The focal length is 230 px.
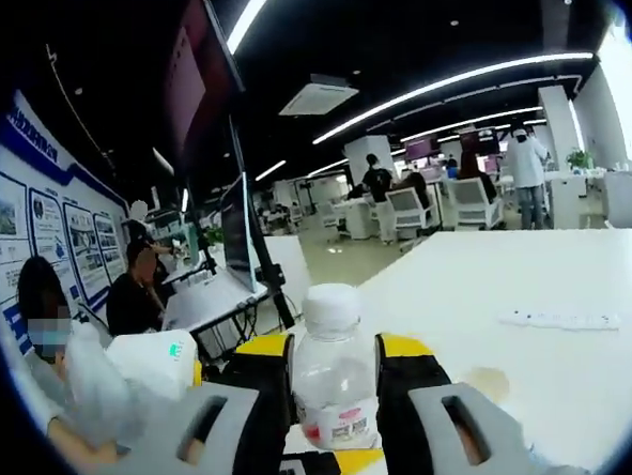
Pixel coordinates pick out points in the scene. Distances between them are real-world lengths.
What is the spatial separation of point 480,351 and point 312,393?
33.3 centimetres

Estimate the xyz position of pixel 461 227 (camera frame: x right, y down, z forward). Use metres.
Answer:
(1.706, -0.117, 2.258)

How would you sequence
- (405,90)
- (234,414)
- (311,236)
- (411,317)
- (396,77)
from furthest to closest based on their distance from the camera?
(311,236) > (405,90) > (396,77) > (411,317) > (234,414)

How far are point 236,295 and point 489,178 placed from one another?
103.73 inches

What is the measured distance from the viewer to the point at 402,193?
107.46 inches

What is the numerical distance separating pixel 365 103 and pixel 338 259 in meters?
3.207

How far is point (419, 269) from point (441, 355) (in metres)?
0.408

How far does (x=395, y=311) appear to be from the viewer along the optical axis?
0.501 metres

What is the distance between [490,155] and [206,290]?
3.519 metres

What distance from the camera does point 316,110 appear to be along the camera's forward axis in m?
3.302

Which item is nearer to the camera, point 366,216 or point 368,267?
point 368,267

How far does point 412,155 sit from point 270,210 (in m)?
3.417

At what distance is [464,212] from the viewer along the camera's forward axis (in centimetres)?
217.5

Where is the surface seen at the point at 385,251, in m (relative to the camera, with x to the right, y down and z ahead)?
(1.081, 0.228, 3.395)

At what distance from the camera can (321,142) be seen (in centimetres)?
522.6

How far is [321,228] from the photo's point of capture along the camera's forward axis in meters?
5.313

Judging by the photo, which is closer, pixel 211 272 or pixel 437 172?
pixel 211 272

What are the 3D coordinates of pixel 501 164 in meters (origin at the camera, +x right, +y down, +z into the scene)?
(2.735, -1.100, 2.384)

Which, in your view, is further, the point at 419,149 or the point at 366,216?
the point at 366,216

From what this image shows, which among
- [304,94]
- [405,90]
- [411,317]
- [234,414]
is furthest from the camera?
[405,90]

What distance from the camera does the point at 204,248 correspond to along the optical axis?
1360mm

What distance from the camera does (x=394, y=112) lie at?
15.669ft

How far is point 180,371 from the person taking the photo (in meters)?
0.071
